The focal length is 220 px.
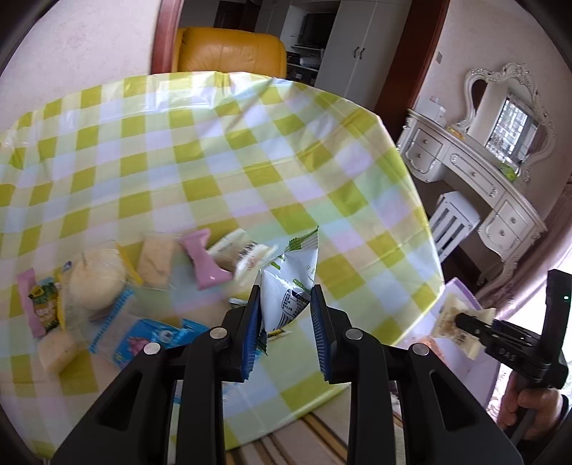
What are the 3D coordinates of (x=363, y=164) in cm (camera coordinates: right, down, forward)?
(13.6, -13.2, 36.3)

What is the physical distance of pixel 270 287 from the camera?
113mm

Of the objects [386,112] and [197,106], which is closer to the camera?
[197,106]

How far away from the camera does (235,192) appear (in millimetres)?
338

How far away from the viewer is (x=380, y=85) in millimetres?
1352

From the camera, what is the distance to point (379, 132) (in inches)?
13.51

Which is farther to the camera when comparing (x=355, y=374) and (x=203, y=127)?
(x=203, y=127)

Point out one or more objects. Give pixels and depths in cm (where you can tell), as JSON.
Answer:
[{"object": "blue packet", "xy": [150, 338]}, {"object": "wrapped bun", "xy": [97, 275]}, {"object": "white-and-green snack packet", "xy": [293, 268], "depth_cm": 12.2}, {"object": "pink packet", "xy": [206, 259], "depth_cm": 21.1}, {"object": "checked table", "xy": [250, 150], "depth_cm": 40.1}]

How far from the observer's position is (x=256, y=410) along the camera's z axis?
0.148m

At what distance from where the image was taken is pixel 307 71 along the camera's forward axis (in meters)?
2.021

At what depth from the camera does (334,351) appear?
7.3 cm

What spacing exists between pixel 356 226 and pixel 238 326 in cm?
30.3

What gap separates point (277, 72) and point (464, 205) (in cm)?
143.6

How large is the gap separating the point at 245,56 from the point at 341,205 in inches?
48.36

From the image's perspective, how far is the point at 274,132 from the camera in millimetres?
430

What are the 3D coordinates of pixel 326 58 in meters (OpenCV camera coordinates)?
(0.404, -1.810, 1.655)

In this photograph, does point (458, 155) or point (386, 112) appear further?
point (386, 112)

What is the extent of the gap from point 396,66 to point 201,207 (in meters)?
1.654
